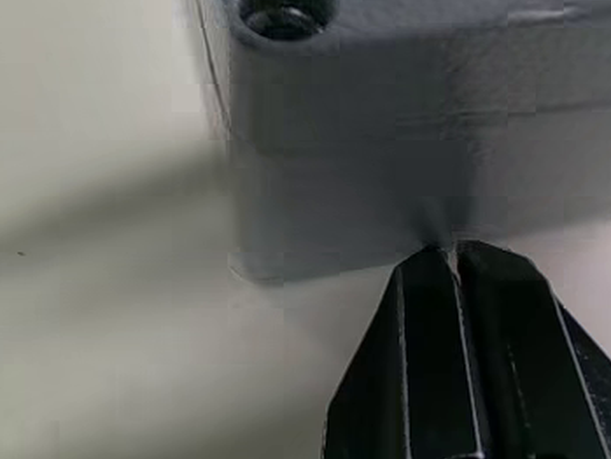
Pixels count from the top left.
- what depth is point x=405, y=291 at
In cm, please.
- ~8.1 cm
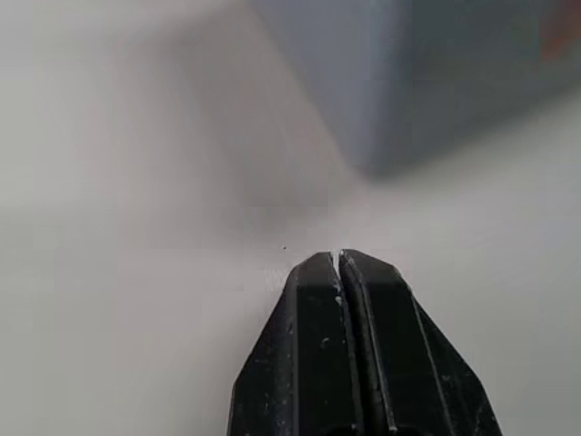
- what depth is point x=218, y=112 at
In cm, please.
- ~12.1 cm
